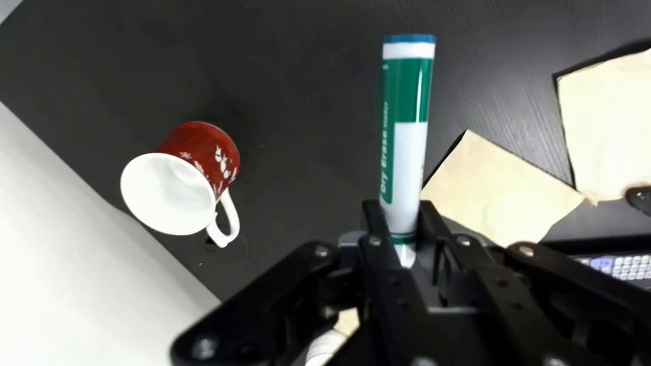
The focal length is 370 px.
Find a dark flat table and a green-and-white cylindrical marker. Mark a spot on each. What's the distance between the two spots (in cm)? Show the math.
Dark flat table: pixel (305, 96), depth ≈ 40.4 cm
Green-and-white cylindrical marker: pixel (406, 145), depth ≈ 14.1 cm
Difference in the image plane ≈ 9.7 cm
Depth difference = 40.4 − 14.1 = 26.3 cm
Distance = √(difference in the image plane² + depth difference²) = √(9.7² + 26.3²) = 28.0 cm
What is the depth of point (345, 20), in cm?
36.4
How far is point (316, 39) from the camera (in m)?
0.375
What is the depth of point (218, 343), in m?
0.083
